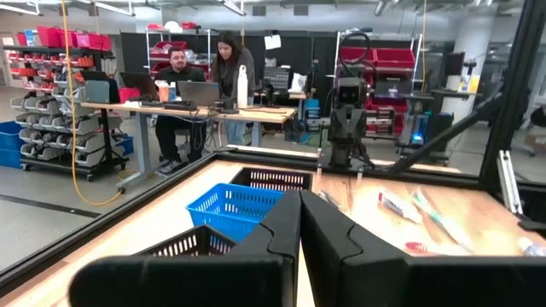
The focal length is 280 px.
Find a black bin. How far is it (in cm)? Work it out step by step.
Pixel: (271, 179)
Edges: (235, 176), (311, 184)
Size in the image = sqrt((311 - 235)^2 + (184 - 176)^2) = 76 px
Real size ≈ 16.0 cm
Distance = focal length * real size / size in the image = 280 * 16.0 / 76 = 58.9 cm
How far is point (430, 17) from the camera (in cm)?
389.3
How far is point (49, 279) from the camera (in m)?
0.333
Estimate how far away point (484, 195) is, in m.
0.650
